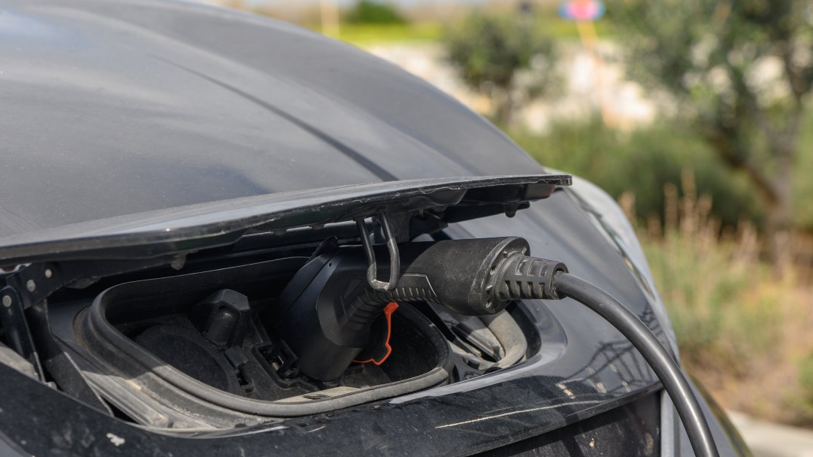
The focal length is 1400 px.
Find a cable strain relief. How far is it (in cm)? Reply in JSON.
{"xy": [529, 279], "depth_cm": 89.9}
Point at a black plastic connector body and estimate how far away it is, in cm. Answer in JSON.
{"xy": [424, 275], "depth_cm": 91.5}
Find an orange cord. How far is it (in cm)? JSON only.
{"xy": [388, 340], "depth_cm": 100.9}
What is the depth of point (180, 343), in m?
0.964
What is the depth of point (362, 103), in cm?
121.7
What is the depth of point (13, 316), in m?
0.864
